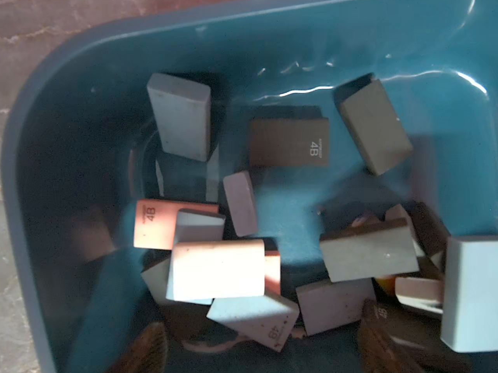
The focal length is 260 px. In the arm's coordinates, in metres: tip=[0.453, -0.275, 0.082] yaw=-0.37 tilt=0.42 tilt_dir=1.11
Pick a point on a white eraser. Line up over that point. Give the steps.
White eraser: at (481, 258)
Where the gripper would land: (258, 289)
Gap right in the picture ≈ 0.090 m
Gap up in the picture ≈ 0.022 m
Picture right, in the arm's axes = (cos(yaw), sin(yaw)) = (cos(-0.37), sin(-0.37)) = (0.932, -0.362)
Picture up, in the arm's axes = (-sin(yaw), cos(yaw)) = (0.362, 0.932)
Move = gap right × picture right + gap up × picture up = 0.090 × (0.932, -0.362) + 0.022 × (0.362, 0.932) = (0.092, -0.012) m
Target = tip + move = (0.453, -0.275) + (0.092, -0.012) = (0.545, -0.287) m
Distance to move = √(0.092² + (-0.012)²) = 0.093 m
Already lined up (within 0.02 m)? 0.093 ≥ 0.02, so no
